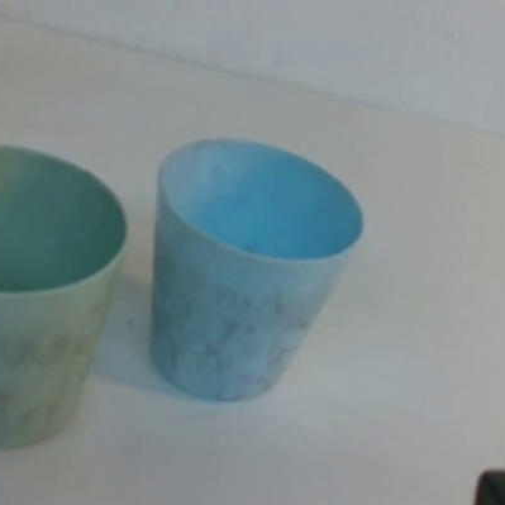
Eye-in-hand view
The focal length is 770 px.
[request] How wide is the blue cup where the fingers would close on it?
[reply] about 7.0 centimeters
